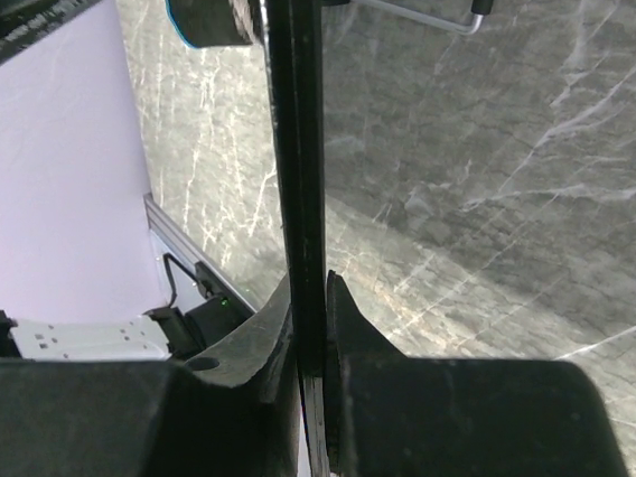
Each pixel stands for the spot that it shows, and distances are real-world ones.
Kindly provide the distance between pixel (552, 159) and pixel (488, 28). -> 7.9 centimetres
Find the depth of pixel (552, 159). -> 23.1 centimetres
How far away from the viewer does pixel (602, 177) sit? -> 21.5 centimetres
